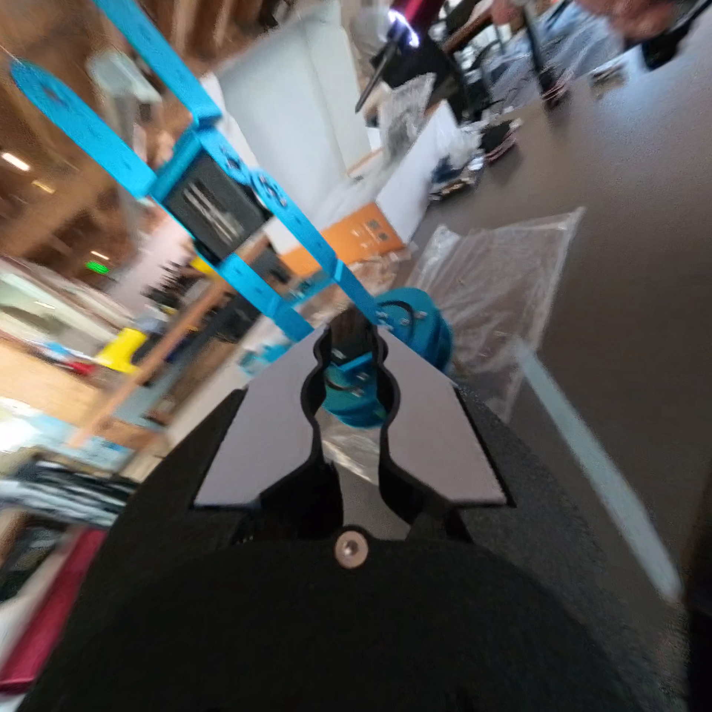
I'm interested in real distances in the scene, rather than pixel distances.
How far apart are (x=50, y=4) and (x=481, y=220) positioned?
5.546m

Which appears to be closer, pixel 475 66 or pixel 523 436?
pixel 523 436

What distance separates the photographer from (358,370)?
0.681 feet

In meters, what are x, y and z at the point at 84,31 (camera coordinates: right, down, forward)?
(-3.250, -3.884, 3.574)

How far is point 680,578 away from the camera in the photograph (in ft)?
0.417

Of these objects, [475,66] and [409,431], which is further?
[475,66]

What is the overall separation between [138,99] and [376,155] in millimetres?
4355

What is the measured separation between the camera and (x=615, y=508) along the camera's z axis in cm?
15.2

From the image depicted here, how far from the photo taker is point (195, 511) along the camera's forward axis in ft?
0.200

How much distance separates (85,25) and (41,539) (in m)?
5.421

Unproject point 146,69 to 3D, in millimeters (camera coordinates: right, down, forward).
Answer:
(-3329, -4556, 4751)

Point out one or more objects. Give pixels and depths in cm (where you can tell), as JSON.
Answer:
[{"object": "blue metal bracket assembly", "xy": [231, 201], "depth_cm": 15.1}, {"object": "dark counter", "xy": [635, 269], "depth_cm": 22.1}, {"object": "clear plastic bag", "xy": [496, 276]}]

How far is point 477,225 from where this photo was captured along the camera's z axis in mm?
387

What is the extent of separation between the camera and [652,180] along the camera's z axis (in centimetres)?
25.9

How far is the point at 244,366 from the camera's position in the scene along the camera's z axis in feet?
1.717

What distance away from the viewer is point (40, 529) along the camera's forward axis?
145.8 cm

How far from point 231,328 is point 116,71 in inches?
119.27

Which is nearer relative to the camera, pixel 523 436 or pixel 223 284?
pixel 523 436
